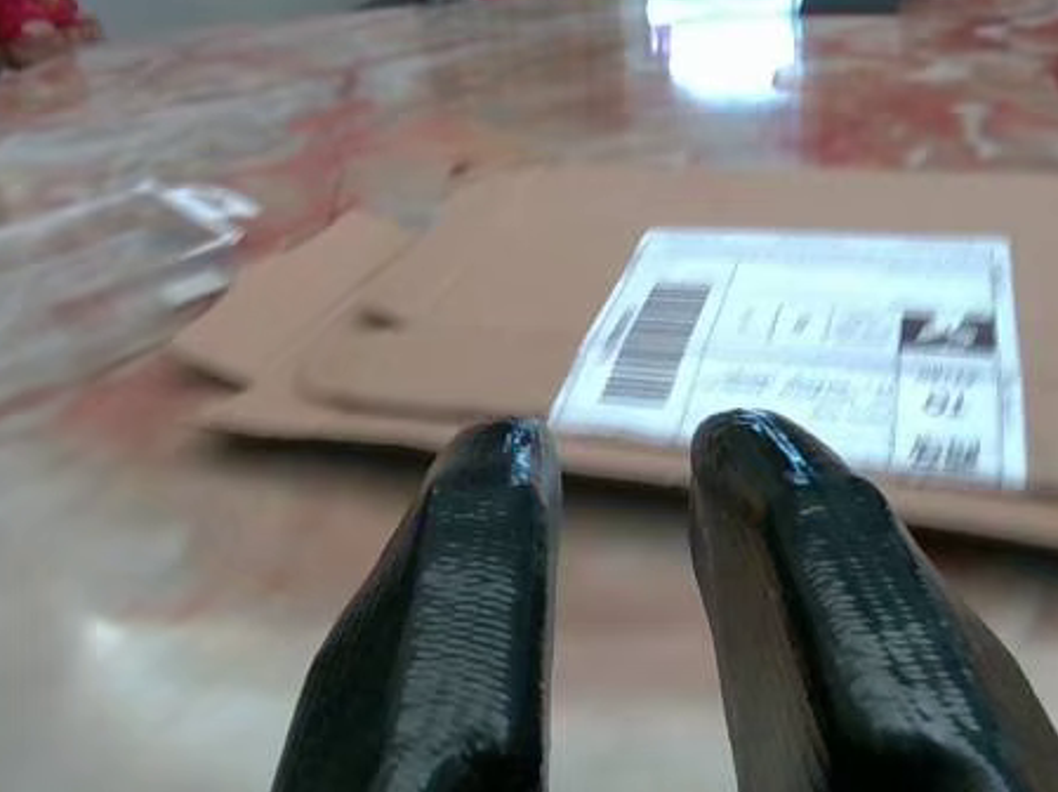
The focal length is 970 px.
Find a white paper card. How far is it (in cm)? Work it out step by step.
Location: (875, 340)
Edge pixels: (598, 316), (1018, 363)
Apparent span = sqrt((1018 - 598)^2 + (363 - 316)^2) = 423 px
True span ≈ 10.1 cm
Depth = focal length * true span / apparent span = 970 * 10.1 / 423 = 23.2 cm
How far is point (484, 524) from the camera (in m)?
0.071
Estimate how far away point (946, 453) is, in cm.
19.3
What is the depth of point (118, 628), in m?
0.188
